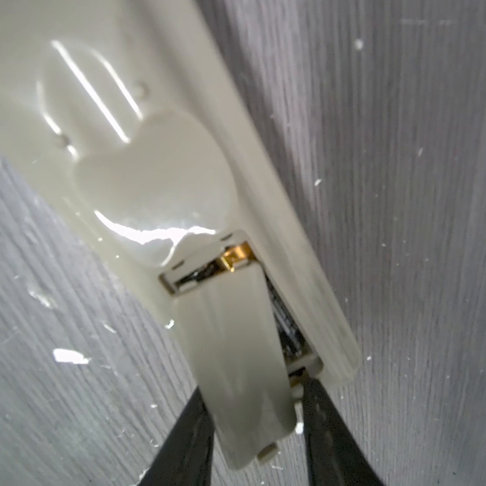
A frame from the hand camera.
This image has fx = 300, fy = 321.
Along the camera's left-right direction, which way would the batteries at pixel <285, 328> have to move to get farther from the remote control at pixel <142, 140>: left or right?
right
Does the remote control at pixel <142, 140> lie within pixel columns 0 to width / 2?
yes
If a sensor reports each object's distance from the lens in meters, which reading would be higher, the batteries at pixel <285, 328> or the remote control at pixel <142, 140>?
the batteries
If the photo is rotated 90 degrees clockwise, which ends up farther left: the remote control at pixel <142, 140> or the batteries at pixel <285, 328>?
the batteries
